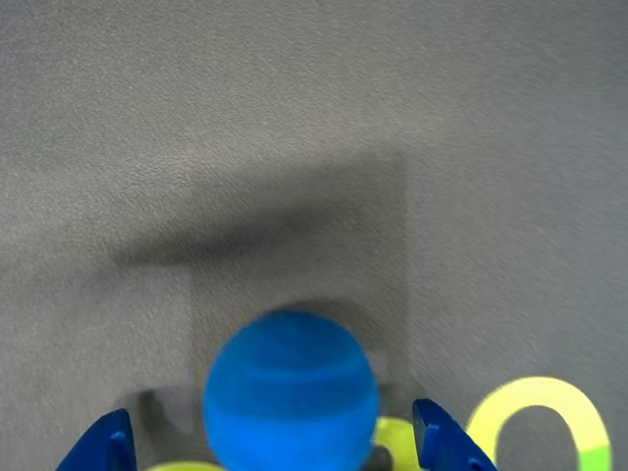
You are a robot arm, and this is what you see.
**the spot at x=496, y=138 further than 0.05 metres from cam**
Yes.

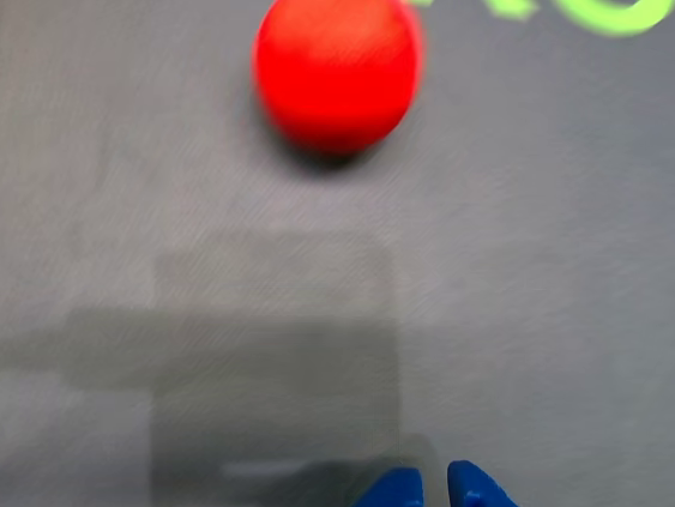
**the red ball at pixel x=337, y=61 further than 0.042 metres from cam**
Yes.

